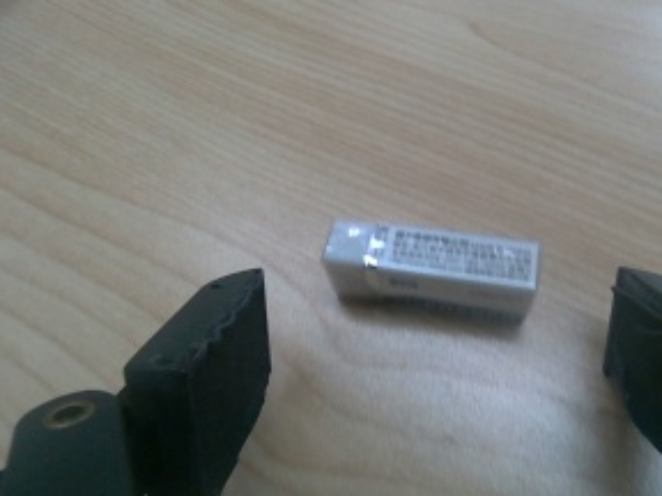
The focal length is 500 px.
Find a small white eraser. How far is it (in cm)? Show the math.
Pixel: (447, 267)
Endpoints: (325, 254), (537, 282)
Size in pixels = sqrt((537 - 325)^2 + (282 - 254)^2) = 214 px
Actual size ≈ 4.2 cm
Distance = focal length * actual size / size in pixels = 500 * 4.2 / 214 = 9.8 cm
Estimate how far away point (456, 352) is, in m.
0.109
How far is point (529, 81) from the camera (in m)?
0.143
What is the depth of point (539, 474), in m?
0.097
